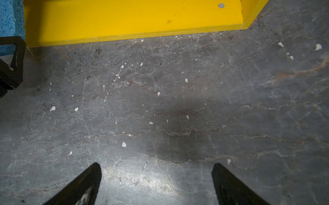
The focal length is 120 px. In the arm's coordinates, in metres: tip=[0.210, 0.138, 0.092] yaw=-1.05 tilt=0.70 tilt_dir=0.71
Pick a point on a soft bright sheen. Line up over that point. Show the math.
Soft bright sheen: pixel (151, 181)
Spot straight below the gripper: (167, 150)
Offset right in the image ≈ -0.025 m
Offset up in the image ≈ -0.041 m
Image right, in the arm's axes = (cos(yaw), sin(yaw)) = (cos(-1.05), sin(-1.05)) = (0.498, -0.867)
Image up, in the arm's axes = (-sin(yaw), cos(yaw)) = (0.867, 0.498)
Move = offset right × image right + offset up × image up = -0.025 × (0.498, -0.867) + (-0.041) × (0.867, 0.498) = (-0.048, 0.001) m
New position = tip + move = (0.210, 0.138) + (-0.048, 0.001) = (0.162, 0.139) m
Length of the move = √((-0.048)² + 0.001²) = 0.048 m
Lined up before moving (within 0.02 m)? 0.048 ≥ 0.02, so no
